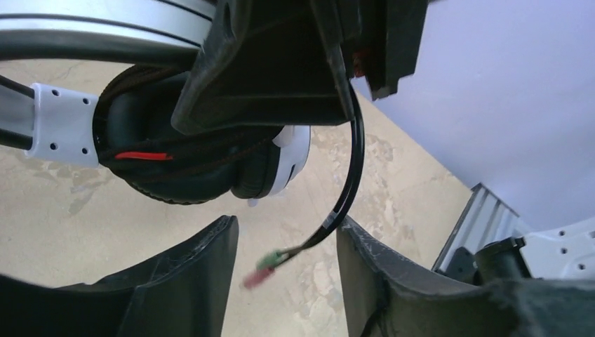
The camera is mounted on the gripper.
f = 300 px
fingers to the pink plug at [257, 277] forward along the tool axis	66 mm.
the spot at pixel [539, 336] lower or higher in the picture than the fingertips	Lower.
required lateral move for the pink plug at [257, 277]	Left.
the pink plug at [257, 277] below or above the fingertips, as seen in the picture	Below.
